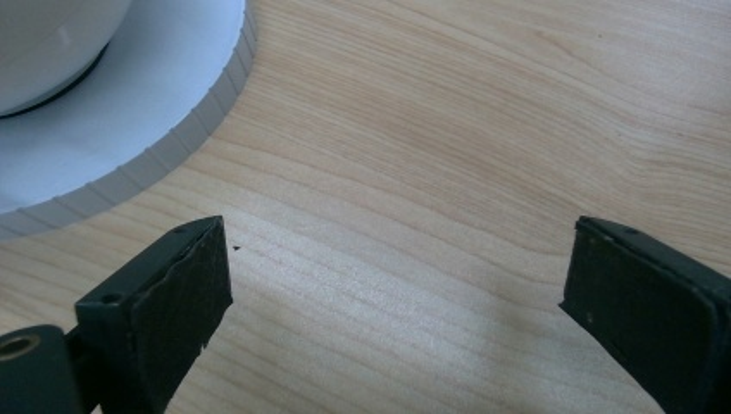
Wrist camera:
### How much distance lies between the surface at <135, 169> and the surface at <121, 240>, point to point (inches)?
0.9

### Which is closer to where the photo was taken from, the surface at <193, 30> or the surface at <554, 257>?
surface at <554, 257>

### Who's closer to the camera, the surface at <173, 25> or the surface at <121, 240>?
surface at <121, 240>

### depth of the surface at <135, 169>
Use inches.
4.9

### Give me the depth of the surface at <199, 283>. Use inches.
2.9

